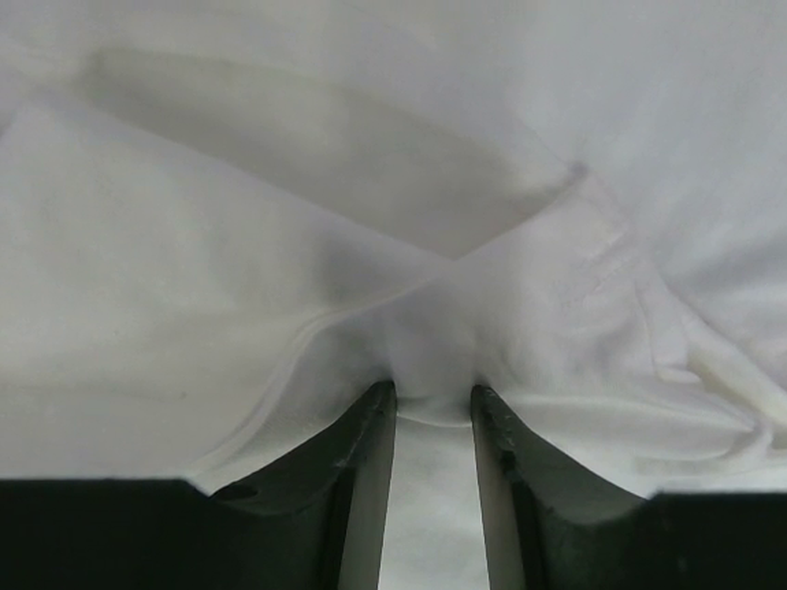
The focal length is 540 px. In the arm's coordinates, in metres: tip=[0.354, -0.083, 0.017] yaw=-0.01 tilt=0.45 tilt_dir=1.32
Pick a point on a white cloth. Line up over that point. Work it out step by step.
White cloth: pixel (275, 206)
Going straight down, the gripper lands at: (432, 401)
Offset right in the image ≈ -0.037 m
Offset up in the image ≈ 0.055 m
Image right, in the arm's axes = (cos(yaw), sin(yaw)) = (cos(-0.01), sin(-0.01)) = (1.000, -0.010)
Image up, in the arm's axes = (-sin(yaw), cos(yaw)) = (0.010, 1.000)
Move = offset right · image right + offset up · image up = -0.037 · (1.000, -0.010) + 0.055 · (0.010, 1.000) = (-0.036, 0.055) m
Goal = tip + move = (0.354, -0.083) + (-0.036, 0.055) = (0.318, -0.028) m
Distance to move = √((-0.036)² + 0.055²) = 0.066 m
Already lined up (within 0.02 m)? 0.066 ≥ 0.02, so no
